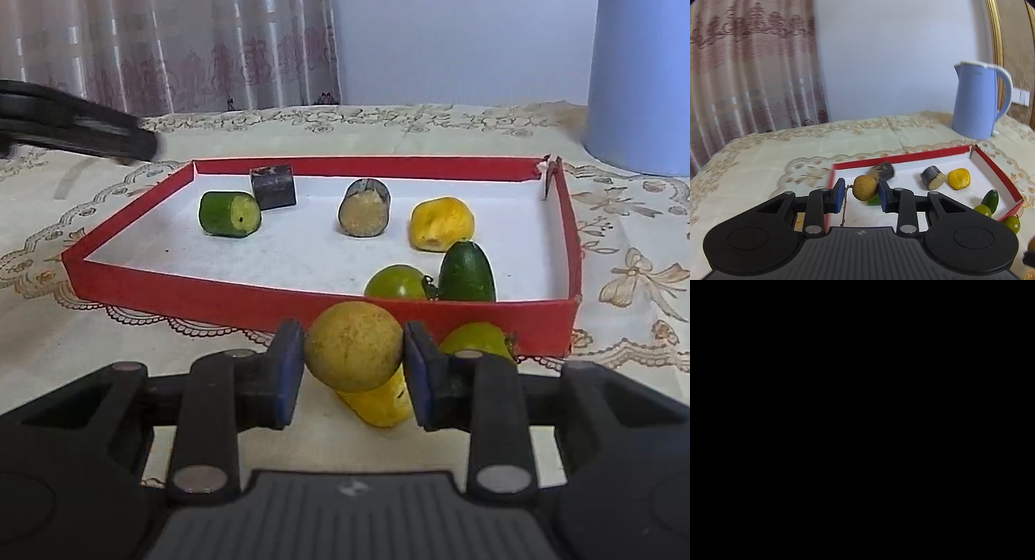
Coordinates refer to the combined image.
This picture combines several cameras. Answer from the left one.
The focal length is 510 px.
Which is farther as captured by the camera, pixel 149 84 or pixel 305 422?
pixel 149 84

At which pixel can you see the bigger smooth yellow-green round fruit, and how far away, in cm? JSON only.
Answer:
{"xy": [354, 346], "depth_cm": 12.9}

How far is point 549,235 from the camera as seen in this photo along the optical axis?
0.34 meters

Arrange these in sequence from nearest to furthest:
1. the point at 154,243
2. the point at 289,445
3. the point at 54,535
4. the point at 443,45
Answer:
1. the point at 54,535
2. the point at 289,445
3. the point at 154,243
4. the point at 443,45

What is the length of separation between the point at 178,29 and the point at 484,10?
0.73 metres

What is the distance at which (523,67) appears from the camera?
3.617 ft

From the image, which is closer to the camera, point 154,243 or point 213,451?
point 213,451

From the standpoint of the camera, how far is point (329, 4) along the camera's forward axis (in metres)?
1.33

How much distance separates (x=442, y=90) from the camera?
125.7cm

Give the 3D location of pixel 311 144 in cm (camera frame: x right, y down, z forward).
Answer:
(-3.8, -15.4, 57.3)

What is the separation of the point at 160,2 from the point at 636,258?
1.10 m

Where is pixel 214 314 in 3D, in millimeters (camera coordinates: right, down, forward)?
(-74, 20, 288)

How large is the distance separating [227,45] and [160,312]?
1101mm

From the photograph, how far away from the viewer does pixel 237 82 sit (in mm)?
1283

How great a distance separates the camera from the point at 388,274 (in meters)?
0.27

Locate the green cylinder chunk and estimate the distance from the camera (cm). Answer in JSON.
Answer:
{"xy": [229, 215], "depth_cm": 36.9}

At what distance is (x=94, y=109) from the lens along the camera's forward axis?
19.1 centimetres

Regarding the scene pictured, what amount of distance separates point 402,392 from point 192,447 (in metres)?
0.15

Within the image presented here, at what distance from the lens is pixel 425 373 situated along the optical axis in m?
0.10
